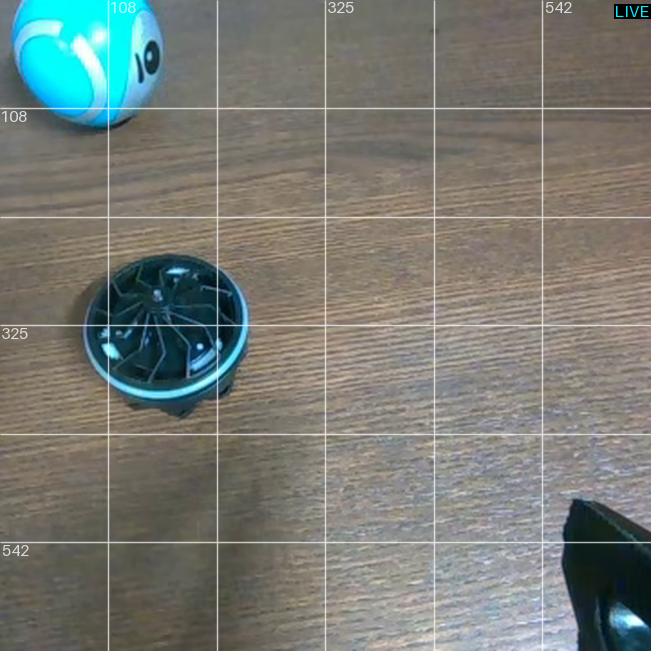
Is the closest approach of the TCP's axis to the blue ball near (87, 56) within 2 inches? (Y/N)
N
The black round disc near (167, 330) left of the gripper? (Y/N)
Y
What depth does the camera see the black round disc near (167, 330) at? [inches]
7.3
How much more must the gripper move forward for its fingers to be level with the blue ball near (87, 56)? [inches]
6.7
